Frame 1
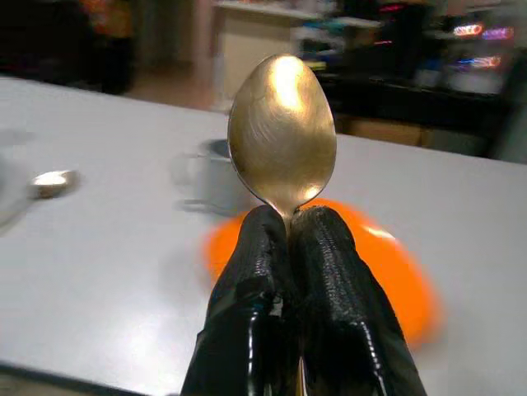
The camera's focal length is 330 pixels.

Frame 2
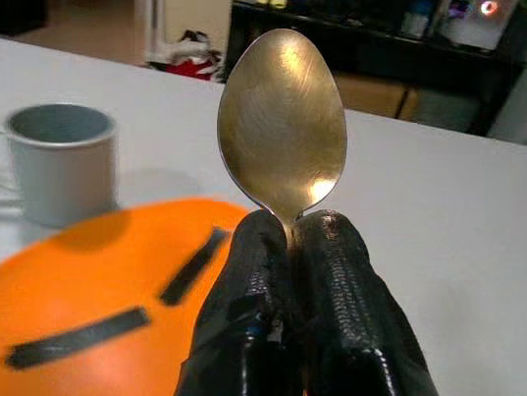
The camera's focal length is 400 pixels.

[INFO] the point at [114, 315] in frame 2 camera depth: 255mm
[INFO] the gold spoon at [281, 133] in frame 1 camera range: 116mm
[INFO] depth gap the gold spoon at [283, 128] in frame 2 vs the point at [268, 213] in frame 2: 22mm
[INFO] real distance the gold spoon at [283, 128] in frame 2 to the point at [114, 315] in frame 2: 196mm
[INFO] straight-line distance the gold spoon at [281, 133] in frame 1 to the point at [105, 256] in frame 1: 296mm
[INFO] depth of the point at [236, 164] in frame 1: 115mm
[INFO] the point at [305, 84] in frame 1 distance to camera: 117mm
